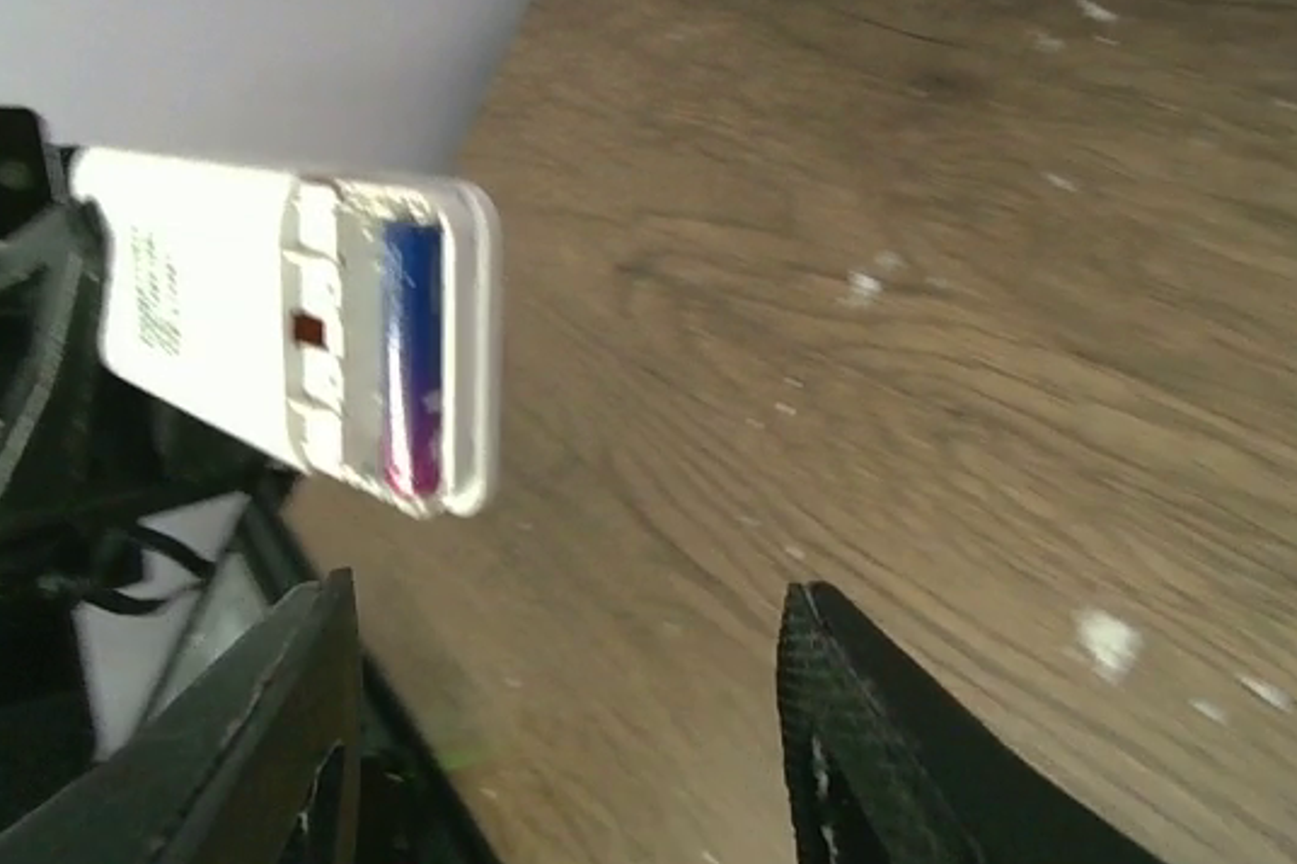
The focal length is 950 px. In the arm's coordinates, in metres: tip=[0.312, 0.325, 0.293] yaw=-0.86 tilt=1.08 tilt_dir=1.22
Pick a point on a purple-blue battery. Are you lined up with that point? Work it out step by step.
Purple-blue battery: at (412, 245)
Where the gripper would land if it went straight down: (1233, 706)
Offset right in the picture: about -0.035 m
Offset up in the picture: about 0.057 m
Picture right, in the arm's axes = (cos(yaw), sin(yaw)) = (cos(-0.86), sin(-0.86)) = (0.652, -0.758)
Picture up, in the arm's axes = (-sin(yaw), cos(yaw)) = (0.758, 0.652)
Move = offset right * picture right + offset up * picture up = -0.035 * (0.652, -0.758) + 0.057 * (0.758, 0.652) = (0.020, 0.064) m
Goal = tip + move = (0.312, 0.325) + (0.020, 0.064) = (0.332, 0.389) m
Length of the move = sqrt(0.020^2 + 0.064^2) = 0.067 m
Lined up (within 0.02 m)? 0.067 >= 0.02, so no
